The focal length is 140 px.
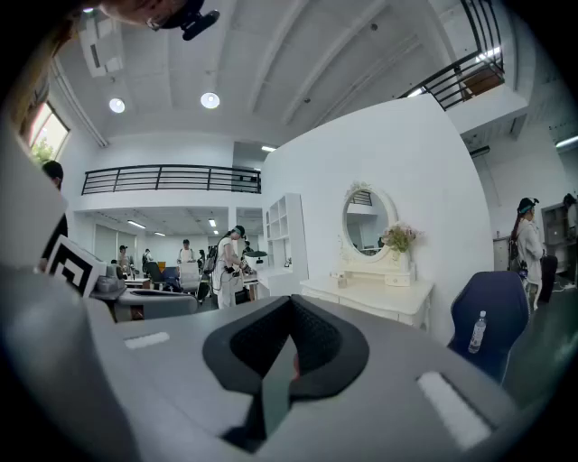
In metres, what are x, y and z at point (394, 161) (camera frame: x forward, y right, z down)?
(0.829, 0.779, -0.503)

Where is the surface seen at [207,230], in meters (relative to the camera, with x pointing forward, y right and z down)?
(5.273, -3.582, 0.100)

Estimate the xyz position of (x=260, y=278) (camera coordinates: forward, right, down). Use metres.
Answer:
(1.891, -0.448, 0.732)

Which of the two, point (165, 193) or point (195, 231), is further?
point (195, 231)

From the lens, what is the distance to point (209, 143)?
3669 millimetres

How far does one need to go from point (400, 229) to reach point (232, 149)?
5149 millimetres

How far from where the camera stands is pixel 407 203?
2.525 feet

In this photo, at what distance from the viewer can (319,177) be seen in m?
1.641

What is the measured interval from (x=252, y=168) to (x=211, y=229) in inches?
119.67

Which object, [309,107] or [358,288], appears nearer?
[358,288]

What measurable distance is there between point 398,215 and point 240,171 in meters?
4.416

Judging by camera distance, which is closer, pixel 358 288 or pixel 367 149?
pixel 358 288

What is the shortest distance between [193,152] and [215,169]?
3.111ft

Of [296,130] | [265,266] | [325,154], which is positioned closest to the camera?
[325,154]

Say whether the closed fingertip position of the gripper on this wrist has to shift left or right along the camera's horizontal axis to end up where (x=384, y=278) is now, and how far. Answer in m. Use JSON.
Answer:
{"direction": "right", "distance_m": 0.715}

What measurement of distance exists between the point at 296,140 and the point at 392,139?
175.5cm

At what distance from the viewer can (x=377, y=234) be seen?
39.71 inches

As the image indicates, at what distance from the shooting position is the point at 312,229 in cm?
178.7

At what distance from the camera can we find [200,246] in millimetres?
5220

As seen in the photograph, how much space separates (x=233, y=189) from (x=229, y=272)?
2.804 metres

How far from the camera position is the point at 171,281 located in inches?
94.59

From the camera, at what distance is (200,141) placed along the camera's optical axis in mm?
3522

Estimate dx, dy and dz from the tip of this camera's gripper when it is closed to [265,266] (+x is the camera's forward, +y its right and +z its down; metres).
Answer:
(2.630, -0.537, 0.745)

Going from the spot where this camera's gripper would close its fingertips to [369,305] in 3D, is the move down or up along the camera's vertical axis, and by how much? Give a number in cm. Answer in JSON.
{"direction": "down", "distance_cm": 35.5}

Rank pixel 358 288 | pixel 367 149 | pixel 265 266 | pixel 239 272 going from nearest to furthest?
1. pixel 358 288
2. pixel 367 149
3. pixel 239 272
4. pixel 265 266

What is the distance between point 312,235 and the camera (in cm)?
178.8

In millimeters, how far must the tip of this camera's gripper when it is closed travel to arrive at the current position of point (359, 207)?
1256
